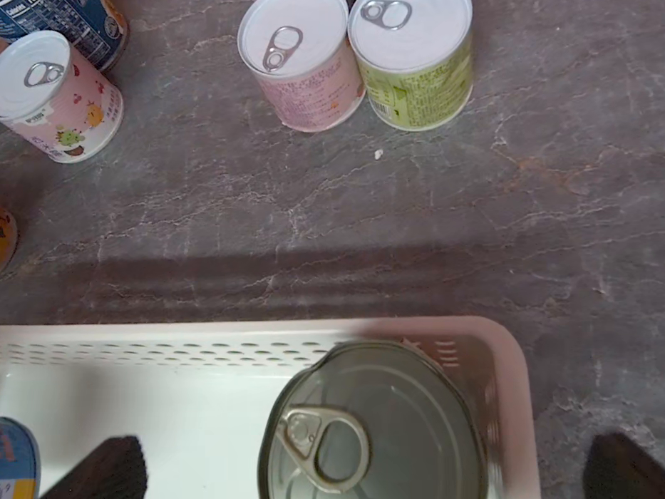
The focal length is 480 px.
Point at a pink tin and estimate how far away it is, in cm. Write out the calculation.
Position in the image: (44, 92)
Opposite edges: (26, 138), (82, 56)
Apparent size = √((82 - 26)² + (138 - 56)²) = 99 px
Physical size ≈ 6.9 cm
Depth = focal length · physical size / apparent size = 480 · 6.9 / 99 = 33.5 cm
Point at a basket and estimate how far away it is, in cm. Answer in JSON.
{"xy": [182, 386], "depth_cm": 29.0}
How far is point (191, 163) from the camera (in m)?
0.363
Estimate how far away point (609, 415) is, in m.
0.236
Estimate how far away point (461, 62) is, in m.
0.288
